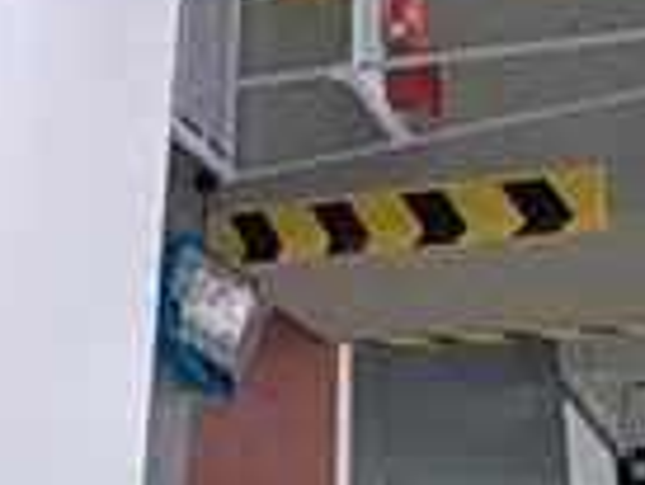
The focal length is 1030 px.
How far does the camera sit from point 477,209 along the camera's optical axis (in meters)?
2.06

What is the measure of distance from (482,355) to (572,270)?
2451 millimetres

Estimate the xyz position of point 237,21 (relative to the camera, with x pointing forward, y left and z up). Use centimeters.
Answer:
(232.8, 19.8, 50.5)

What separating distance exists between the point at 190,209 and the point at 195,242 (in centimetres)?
13.9

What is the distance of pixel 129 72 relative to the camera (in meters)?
0.39

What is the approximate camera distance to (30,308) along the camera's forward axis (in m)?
0.32

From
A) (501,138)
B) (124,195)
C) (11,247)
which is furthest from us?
(501,138)

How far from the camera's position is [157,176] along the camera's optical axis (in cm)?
40.1

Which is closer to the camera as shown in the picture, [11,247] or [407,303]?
[11,247]

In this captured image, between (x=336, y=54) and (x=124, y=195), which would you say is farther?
(x=336, y=54)

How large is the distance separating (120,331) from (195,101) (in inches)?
69.03

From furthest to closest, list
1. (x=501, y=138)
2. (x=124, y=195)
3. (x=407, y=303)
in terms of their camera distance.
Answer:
(x=407, y=303), (x=501, y=138), (x=124, y=195)

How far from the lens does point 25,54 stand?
328mm

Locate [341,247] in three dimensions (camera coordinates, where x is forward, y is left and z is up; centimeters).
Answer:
(216.5, -2.6, -0.8)

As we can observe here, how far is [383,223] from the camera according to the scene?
2.12 metres

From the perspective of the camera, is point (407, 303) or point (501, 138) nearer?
point (501, 138)

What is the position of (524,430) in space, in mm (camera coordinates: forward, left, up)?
(5274, -915, -892)

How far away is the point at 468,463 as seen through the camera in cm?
418.8

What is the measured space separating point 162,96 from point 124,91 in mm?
28

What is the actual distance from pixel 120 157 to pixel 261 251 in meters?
1.85

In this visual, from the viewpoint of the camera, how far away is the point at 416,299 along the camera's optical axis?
97.20 inches

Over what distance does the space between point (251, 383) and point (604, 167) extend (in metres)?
0.94

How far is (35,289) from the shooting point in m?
0.32
